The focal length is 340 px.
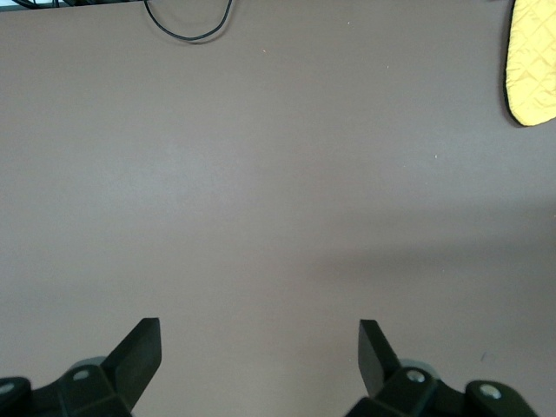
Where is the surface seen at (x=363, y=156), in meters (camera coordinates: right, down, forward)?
(0.148, -0.099, 0.601)

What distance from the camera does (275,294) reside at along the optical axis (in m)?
0.617

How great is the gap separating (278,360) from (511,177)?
0.540 meters

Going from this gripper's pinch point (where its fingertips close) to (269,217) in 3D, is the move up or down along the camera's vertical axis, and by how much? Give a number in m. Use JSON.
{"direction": "up", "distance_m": 0.053}

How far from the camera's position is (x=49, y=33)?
59.6cm

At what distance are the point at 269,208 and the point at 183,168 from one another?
17.1cm

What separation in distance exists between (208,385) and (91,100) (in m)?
0.566

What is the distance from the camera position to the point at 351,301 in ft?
2.021

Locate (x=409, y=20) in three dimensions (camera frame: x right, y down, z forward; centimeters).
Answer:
(22.7, -33.7, 58.7)

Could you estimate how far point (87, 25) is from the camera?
594mm

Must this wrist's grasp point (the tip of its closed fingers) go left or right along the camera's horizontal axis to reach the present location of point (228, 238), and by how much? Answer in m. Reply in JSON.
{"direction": "left", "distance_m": 0.085}

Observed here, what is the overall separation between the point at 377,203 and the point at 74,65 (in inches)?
23.53

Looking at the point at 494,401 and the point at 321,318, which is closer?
the point at 494,401

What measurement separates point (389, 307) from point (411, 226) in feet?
0.503

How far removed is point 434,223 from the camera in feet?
1.989

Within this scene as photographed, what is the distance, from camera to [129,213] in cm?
61.1

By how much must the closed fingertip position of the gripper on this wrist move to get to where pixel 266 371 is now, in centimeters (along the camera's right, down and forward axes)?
(-1.7, 23.5, 46.2)

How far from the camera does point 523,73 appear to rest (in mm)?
575

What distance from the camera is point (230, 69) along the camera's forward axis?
1.952 feet

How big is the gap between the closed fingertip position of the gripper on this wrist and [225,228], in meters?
0.456

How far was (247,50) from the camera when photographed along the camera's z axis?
59.3cm

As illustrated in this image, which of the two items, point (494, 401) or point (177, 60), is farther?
point (177, 60)

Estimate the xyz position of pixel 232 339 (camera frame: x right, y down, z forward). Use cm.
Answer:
(-9.0, 23.6, 62.3)

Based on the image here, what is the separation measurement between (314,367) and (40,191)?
599 millimetres
